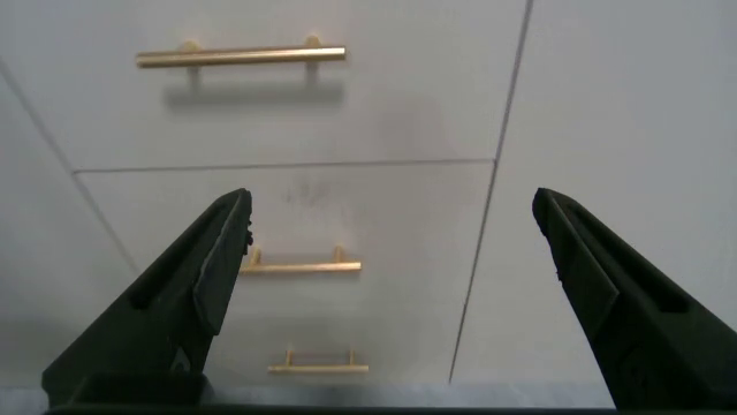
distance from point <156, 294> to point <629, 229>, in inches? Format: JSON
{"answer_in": 21.2}

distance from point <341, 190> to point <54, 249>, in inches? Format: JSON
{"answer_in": 13.7}

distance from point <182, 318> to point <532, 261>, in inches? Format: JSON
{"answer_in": 19.4}

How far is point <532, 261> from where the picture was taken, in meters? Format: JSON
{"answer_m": 0.495}

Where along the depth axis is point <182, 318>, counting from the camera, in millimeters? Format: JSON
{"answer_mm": 77}

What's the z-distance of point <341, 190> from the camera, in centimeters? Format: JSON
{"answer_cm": 40.1}

